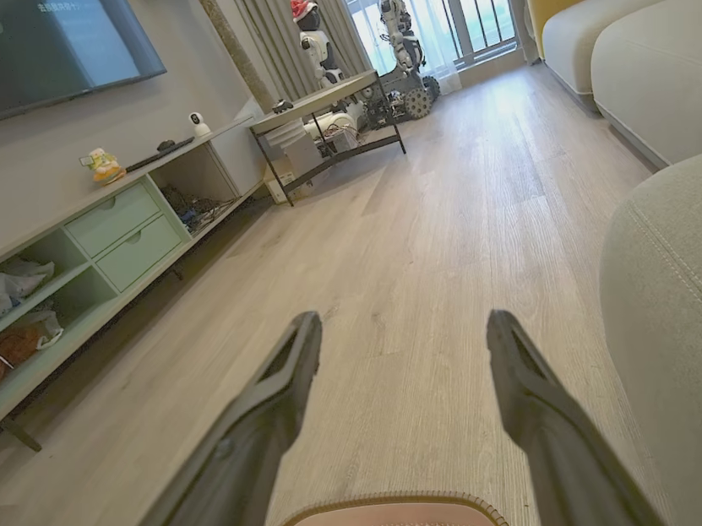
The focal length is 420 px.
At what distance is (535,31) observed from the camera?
2.480 metres

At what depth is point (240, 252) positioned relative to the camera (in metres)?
2.110

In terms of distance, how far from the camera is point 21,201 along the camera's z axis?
1768 millimetres

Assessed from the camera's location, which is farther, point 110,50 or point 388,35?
point 388,35

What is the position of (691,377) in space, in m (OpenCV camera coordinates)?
(0.228, 0.078, 0.256)

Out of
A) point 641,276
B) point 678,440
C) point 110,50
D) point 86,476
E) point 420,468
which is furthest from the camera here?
point 110,50

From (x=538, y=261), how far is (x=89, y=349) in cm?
184.0

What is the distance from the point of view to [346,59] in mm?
3592

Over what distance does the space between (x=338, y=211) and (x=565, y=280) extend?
1267mm

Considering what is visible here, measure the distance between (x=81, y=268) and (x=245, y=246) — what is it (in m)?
0.728

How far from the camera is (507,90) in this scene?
8.697 ft

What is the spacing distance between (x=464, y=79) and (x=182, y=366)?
10.322ft

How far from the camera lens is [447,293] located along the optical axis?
103.7 cm

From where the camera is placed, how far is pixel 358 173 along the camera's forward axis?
241.1 cm

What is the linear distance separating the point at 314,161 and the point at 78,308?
1.410 meters

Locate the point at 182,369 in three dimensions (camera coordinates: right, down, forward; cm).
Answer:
(-50.7, 32.4, 134.8)

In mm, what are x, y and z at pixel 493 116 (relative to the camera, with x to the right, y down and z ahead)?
(804, -829, 2279)

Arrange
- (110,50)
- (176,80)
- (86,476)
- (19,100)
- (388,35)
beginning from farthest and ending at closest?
(388,35)
(176,80)
(110,50)
(19,100)
(86,476)

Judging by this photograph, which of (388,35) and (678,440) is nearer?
(678,440)

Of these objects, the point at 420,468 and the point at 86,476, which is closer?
the point at 420,468

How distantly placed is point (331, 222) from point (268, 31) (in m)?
2.469

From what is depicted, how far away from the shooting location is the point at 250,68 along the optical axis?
2.874 meters

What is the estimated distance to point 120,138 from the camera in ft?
7.282
